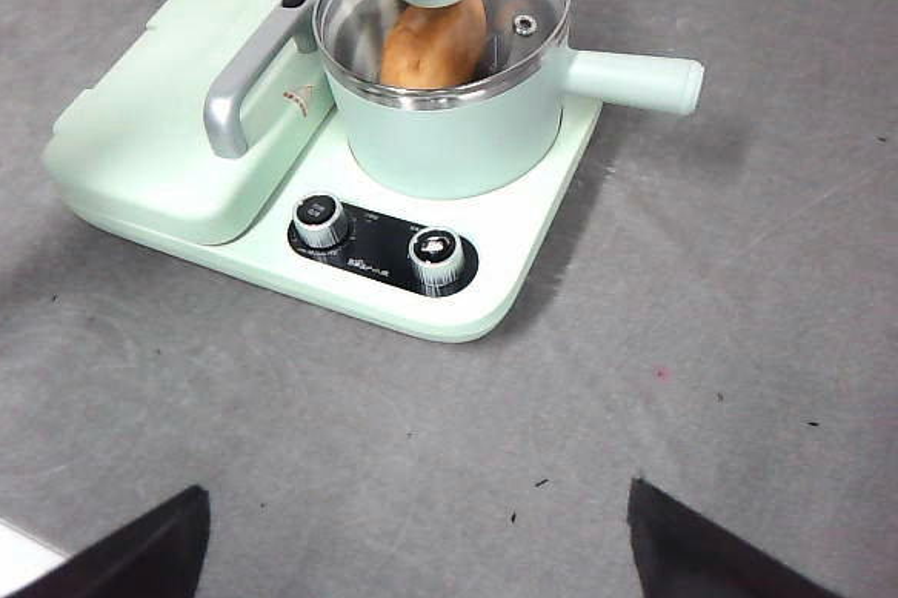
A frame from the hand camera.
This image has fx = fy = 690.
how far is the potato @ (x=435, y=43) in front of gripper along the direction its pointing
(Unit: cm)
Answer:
36.1 cm
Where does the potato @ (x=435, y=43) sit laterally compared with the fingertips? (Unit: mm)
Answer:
right by 11 mm
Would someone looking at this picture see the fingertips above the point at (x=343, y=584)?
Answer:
yes
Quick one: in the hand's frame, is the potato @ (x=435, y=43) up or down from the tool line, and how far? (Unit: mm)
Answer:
up by 88 mm
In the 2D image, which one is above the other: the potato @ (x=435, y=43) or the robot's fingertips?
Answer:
the potato @ (x=435, y=43)
